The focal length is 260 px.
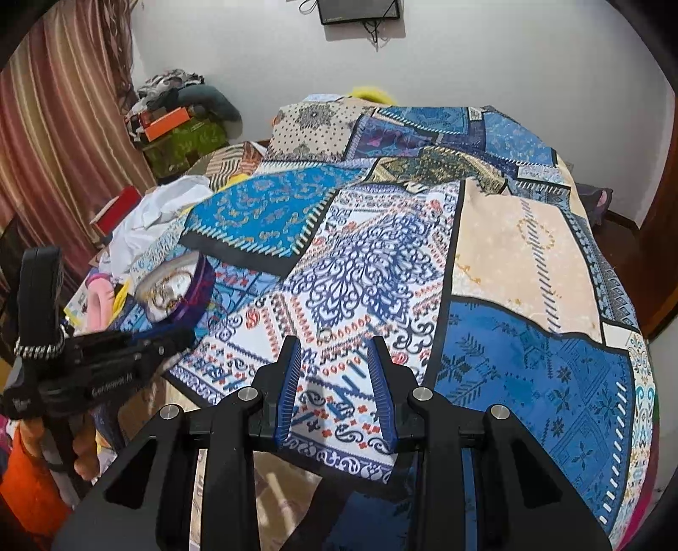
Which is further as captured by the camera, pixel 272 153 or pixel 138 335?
pixel 272 153

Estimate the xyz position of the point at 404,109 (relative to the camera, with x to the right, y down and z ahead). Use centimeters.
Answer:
(21.6, -49.9, 62.8)

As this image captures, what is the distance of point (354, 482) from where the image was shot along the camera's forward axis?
0.297 ft

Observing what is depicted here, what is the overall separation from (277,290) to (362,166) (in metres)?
0.34

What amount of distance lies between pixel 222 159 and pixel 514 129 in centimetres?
110.8

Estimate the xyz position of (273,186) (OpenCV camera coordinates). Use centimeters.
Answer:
(-9.0, -14.8, 38.8)

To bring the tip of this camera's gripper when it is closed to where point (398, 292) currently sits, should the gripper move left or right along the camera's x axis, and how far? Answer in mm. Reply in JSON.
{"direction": "right", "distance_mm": 47}

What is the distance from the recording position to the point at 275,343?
0.575 feet

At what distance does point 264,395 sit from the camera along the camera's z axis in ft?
0.26

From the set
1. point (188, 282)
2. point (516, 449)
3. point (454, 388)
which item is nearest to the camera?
point (516, 449)

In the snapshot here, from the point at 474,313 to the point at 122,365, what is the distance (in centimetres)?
23.3

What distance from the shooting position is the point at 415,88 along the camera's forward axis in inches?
41.61

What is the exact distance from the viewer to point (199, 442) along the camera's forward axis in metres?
0.06

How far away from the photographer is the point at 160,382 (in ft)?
0.51

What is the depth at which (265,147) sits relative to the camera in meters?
0.95

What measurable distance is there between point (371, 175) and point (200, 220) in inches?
11.25

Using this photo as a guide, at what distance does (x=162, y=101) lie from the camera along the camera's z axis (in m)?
1.05

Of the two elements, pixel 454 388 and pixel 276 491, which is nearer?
pixel 276 491

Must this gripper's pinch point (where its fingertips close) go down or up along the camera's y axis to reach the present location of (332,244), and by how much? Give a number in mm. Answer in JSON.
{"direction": "up", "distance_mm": 76}

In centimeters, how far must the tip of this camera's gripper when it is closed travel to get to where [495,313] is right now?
11.6

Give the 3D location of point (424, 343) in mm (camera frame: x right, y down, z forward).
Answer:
(59, 39, 153)

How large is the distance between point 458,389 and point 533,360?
6.9 centimetres

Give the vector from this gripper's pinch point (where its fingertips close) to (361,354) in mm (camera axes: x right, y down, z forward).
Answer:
(18, 9, 30)

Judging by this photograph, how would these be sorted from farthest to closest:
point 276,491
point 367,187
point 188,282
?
point 367,187 > point 188,282 > point 276,491

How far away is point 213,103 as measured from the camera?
1.24 metres

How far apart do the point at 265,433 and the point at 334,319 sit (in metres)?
0.12
